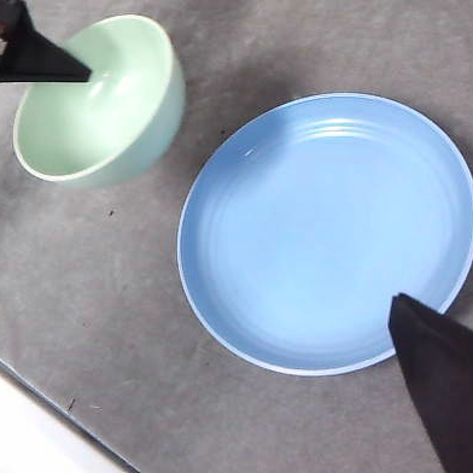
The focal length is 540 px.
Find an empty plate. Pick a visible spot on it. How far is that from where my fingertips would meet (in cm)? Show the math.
Where the fingertips would meet: at (193, 312), depth ≈ 12.3 cm
Empty plate: at (331, 233), depth ≈ 36.9 cm
Forward = object depth - fingertip depth = 36.9 - 12.3 = 24.6 cm
Right of the fingertips ≈ 9.5 cm
Down from the fingertips ≈ 0.5 cm
Distance = √(forward² + right² + down²) = √(24.6² + 9.5² + 0.5²) = 26.4 cm
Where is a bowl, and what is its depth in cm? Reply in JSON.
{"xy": [101, 105], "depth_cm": 43.9}
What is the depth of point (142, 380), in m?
0.390
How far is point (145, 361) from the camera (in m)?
0.396
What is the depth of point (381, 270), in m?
0.342
